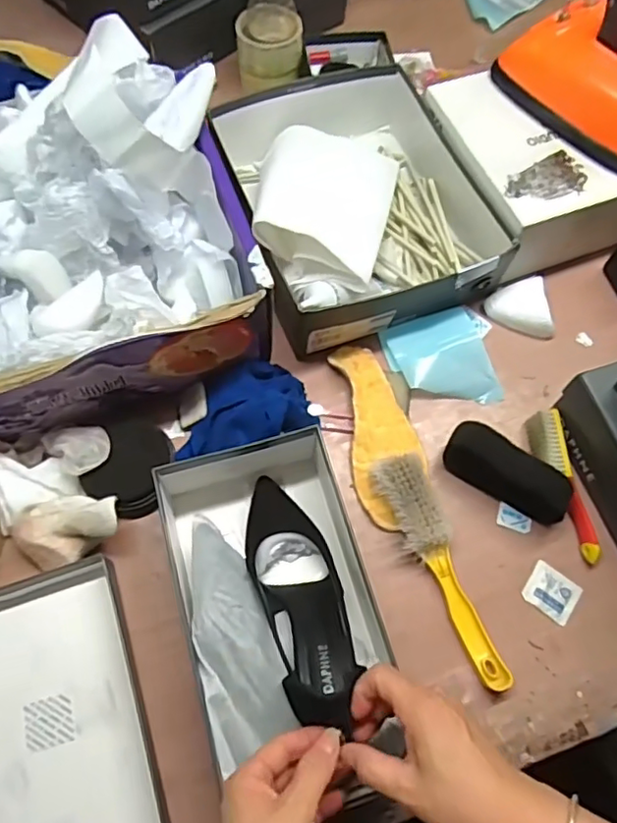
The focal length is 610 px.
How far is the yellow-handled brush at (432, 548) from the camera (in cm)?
58.2
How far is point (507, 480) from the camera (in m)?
0.60
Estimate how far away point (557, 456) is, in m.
0.61
